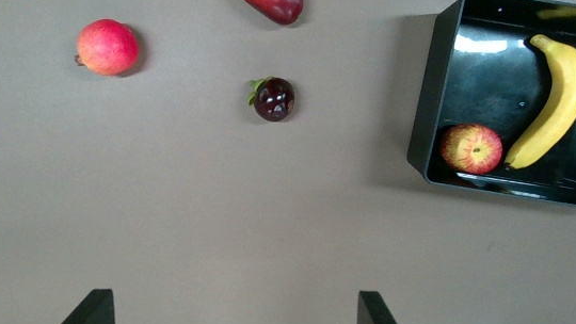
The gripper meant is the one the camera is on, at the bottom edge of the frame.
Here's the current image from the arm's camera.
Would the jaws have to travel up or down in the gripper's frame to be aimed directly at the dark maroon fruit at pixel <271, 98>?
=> It's up.
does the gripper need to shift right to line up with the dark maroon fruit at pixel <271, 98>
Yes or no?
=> yes
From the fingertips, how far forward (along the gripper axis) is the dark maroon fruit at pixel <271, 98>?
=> Roughly 410 millimeters ahead of the tips.
